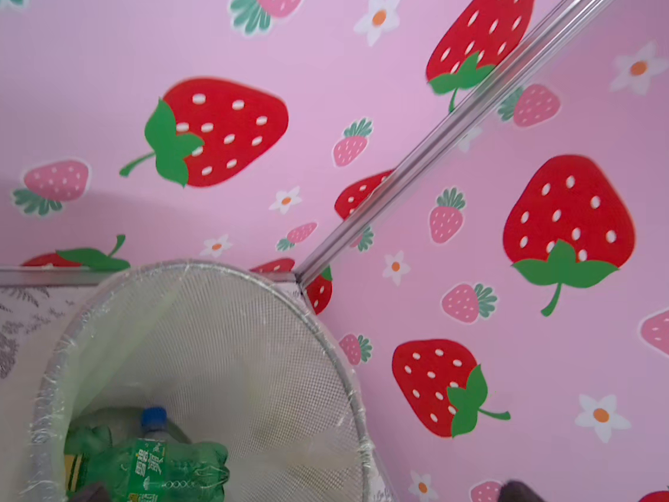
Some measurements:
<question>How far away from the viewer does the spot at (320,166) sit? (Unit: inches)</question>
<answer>26.0 in</answer>
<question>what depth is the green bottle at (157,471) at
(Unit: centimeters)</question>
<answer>34.2 cm</answer>
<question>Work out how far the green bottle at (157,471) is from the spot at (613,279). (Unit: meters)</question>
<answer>0.618 m</answer>
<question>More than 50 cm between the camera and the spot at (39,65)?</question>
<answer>nope</answer>
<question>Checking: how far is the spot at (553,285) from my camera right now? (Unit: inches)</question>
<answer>24.6 in</answer>
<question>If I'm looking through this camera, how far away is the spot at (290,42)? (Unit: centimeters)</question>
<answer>44.5 cm</answer>
